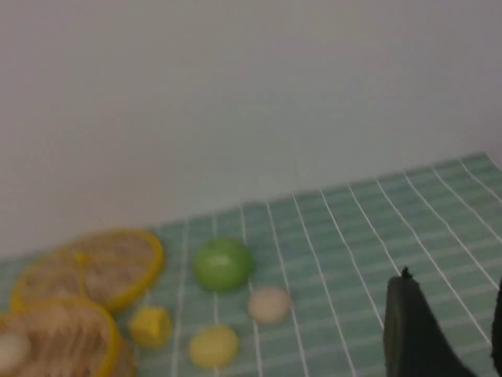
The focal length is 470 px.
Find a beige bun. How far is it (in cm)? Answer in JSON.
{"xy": [267, 303], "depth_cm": 58.2}
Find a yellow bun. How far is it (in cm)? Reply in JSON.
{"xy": [213, 345], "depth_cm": 53.6}
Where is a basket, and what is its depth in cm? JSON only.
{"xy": [97, 320], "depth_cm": 57.6}
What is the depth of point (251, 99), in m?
0.733
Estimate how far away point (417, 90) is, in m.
0.758
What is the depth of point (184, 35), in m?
0.669
